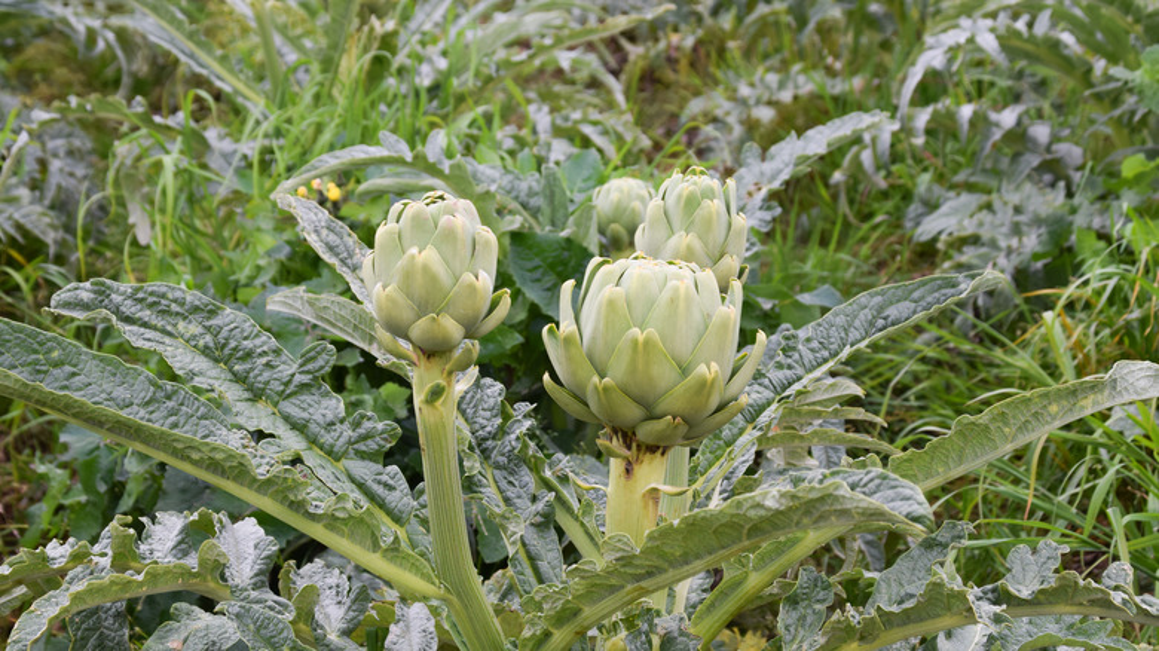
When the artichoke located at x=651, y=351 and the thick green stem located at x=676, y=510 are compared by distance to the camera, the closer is the artichoke.
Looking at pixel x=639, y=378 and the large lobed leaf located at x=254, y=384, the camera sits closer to pixel x=639, y=378.
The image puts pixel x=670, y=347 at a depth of 75.3 cm.
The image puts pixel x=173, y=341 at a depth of 89.6 cm.
